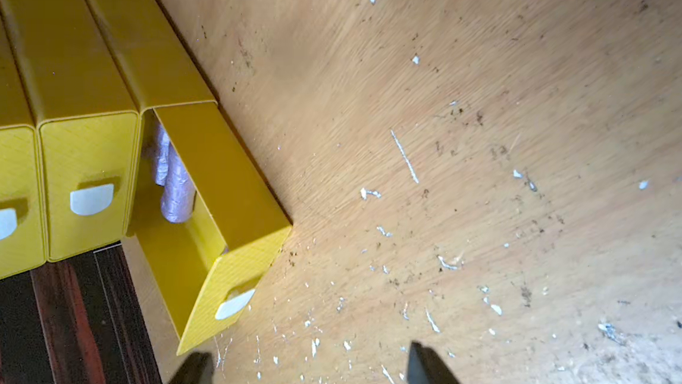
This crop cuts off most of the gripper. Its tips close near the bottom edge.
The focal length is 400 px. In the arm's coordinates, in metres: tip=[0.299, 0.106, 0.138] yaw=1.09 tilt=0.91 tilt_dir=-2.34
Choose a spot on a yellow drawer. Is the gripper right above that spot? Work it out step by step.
Yellow drawer: pixel (72, 79)
Going straight down, the gripper lands at: (539, 222)
Offset right in the image ≈ -0.311 m
Offset up in the image ≈ 0.042 m
Image right, in the arm's axes = (cos(yaw), sin(yaw)) = (cos(1.09), sin(1.09)) = (0.462, 0.887)
Image up, in the arm's axes = (-sin(yaw), cos(yaw)) = (-0.887, 0.462)
Move = offset right · image right + offset up · image up = -0.311 · (0.462, 0.887) + 0.042 · (-0.887, 0.462) = (-0.181, -0.256) m
Target = tip + move = (0.299, 0.106) + (-0.181, -0.256) = (0.118, -0.150) m
Length of the move = √((-0.181)² + (-0.256)²) = 0.314 m
Lined up (within 0.02 m)? 0.314 ≥ 0.02, so no
